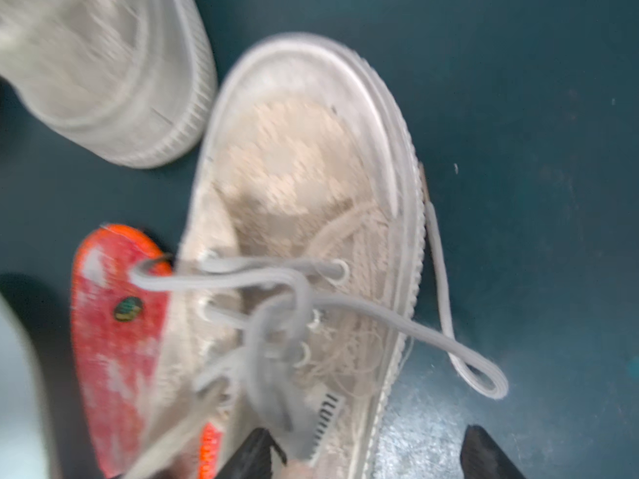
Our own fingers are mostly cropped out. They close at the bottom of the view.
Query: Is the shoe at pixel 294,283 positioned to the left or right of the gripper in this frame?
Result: Easy: left.
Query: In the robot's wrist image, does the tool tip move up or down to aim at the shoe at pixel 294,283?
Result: That's a move up.
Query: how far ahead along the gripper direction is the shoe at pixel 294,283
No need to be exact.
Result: About 3 cm.
